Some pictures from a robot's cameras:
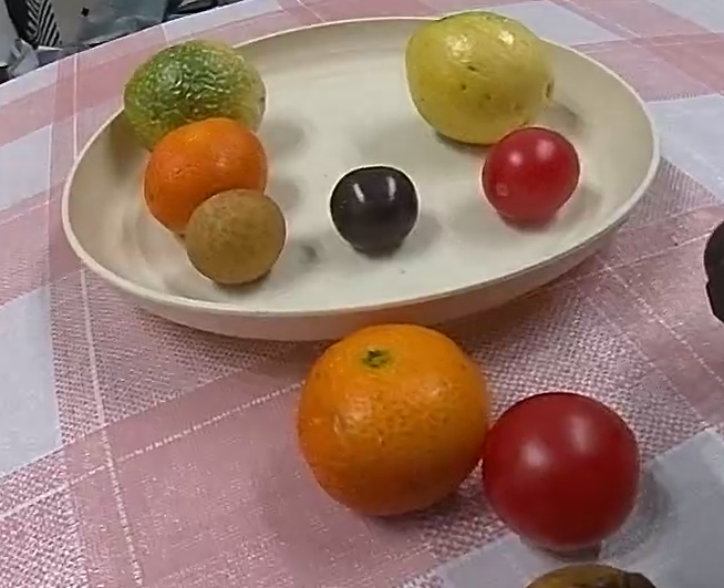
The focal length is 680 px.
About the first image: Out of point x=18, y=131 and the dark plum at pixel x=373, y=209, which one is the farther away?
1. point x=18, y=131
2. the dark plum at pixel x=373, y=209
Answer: 1.
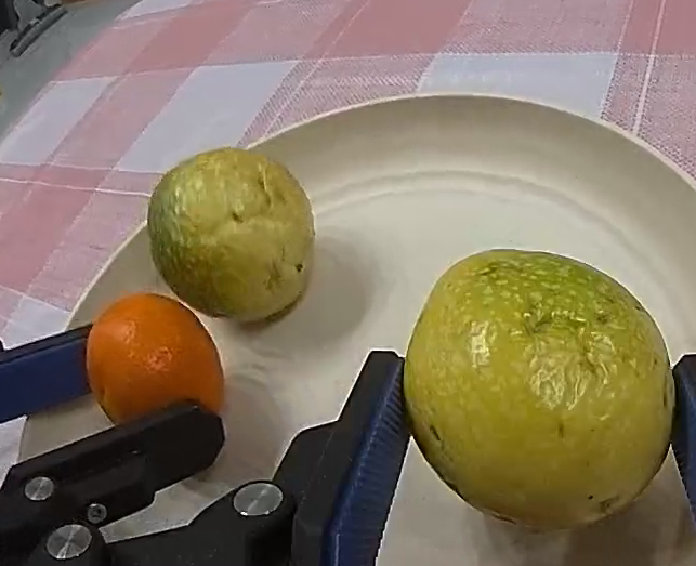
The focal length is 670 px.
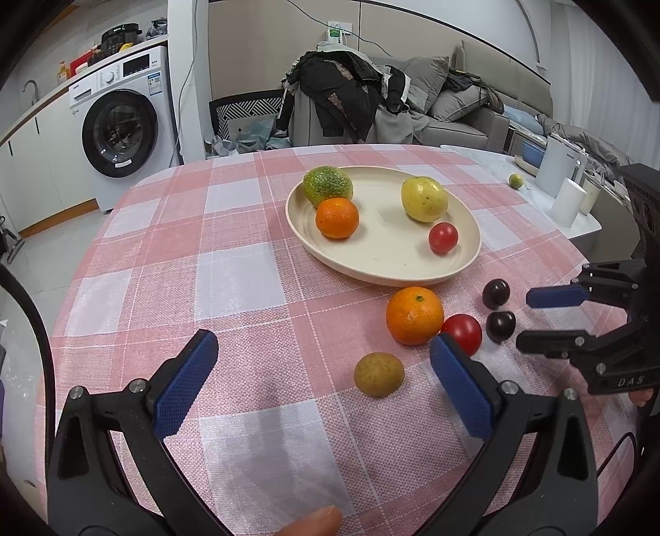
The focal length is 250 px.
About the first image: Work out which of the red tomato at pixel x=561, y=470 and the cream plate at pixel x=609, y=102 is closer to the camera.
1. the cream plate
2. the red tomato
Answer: 2.
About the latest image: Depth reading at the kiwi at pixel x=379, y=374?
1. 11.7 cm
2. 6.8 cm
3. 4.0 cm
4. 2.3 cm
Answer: 1.
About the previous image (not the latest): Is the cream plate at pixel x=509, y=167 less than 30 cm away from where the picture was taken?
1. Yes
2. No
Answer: 1.
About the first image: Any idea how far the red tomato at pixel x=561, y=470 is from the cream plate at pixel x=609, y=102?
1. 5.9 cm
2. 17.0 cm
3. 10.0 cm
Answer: 2.
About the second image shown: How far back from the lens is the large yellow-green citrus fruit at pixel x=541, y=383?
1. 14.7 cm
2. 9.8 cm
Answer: 2.
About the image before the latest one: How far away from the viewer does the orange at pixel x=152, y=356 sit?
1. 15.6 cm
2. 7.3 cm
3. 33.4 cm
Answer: 1.
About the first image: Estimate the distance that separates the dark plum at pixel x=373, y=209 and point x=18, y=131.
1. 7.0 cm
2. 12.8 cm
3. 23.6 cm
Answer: 3.
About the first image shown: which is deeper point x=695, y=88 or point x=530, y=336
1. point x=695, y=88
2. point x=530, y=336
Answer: 1.
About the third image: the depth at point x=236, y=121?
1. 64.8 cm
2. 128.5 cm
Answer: 2.
